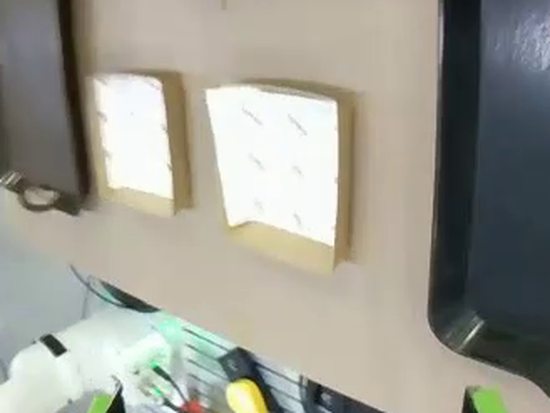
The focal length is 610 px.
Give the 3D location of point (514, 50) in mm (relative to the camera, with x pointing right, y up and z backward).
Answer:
(151, 100, -355)

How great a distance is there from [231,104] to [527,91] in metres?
0.248

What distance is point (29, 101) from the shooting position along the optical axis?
81.3 centimetres

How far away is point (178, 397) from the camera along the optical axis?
0.996m

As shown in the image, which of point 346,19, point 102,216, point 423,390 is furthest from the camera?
point 102,216

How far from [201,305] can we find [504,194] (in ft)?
1.253

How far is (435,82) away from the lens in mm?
406

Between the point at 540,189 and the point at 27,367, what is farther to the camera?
the point at 27,367

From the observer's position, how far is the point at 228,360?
0.891 m

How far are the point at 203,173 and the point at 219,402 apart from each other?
1.645 ft

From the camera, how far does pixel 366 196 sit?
18.59 inches

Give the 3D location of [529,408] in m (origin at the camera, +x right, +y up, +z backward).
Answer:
(0.197, -0.155, -0.420)

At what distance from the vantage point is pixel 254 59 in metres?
0.513

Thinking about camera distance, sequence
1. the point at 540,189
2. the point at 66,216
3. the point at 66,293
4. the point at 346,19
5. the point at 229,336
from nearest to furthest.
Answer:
the point at 540,189
the point at 346,19
the point at 229,336
the point at 66,216
the point at 66,293

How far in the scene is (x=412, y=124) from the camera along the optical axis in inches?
16.87

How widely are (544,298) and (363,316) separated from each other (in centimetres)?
16.8

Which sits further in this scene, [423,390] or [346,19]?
[423,390]

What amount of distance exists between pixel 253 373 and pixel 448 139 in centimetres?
58.4

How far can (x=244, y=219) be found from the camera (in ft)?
1.845

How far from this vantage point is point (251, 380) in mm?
861

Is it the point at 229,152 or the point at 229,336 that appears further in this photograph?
the point at 229,336

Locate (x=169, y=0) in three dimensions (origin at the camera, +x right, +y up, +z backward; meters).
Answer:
(-0.103, 0.202, -0.563)

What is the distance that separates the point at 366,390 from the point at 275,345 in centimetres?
11.1
